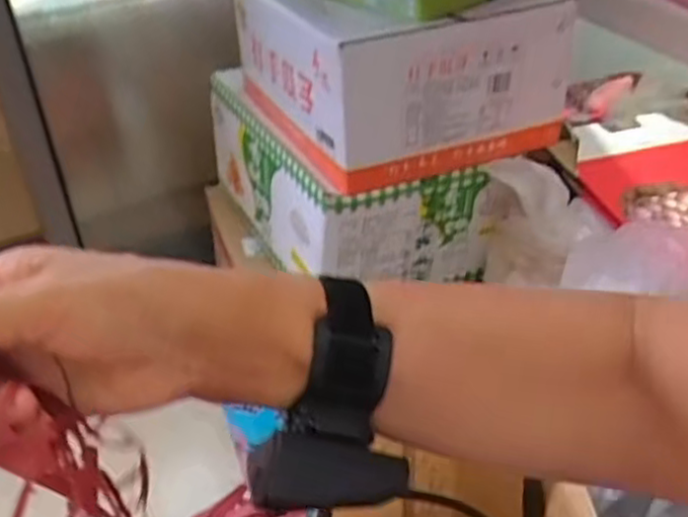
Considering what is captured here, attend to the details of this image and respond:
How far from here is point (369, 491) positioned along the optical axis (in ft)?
1.08

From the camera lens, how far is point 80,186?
1.32m

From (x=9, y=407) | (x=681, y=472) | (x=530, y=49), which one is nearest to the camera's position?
(x=9, y=407)

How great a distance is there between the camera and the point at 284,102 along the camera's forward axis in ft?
3.09

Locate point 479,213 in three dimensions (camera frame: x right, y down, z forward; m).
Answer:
(0.176, -0.059, 0.975)

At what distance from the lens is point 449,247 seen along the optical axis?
0.96m

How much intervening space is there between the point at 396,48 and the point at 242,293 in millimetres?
525

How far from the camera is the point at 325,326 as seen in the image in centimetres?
31.9

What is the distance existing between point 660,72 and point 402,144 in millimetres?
336

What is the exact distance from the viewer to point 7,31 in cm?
105.5

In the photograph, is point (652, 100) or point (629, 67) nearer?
point (652, 100)

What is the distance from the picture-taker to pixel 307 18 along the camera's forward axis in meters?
0.81

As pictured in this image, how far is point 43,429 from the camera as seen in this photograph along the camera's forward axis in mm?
289

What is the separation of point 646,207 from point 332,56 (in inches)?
15.88

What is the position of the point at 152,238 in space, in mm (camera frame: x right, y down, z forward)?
(-369, -38, 1395)

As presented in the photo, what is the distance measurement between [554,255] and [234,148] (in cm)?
50.0

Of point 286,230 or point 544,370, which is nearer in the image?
point 544,370

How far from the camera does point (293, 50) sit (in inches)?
34.23

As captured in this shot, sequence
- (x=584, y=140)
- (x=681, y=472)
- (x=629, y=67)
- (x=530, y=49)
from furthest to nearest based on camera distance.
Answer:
(x=629, y=67), (x=584, y=140), (x=530, y=49), (x=681, y=472)

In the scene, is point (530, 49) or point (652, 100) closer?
point (530, 49)

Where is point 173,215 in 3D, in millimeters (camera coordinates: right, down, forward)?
(-331, -84, 1407)

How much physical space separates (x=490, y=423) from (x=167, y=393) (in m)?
0.15

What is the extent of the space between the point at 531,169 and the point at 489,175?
0.05 metres
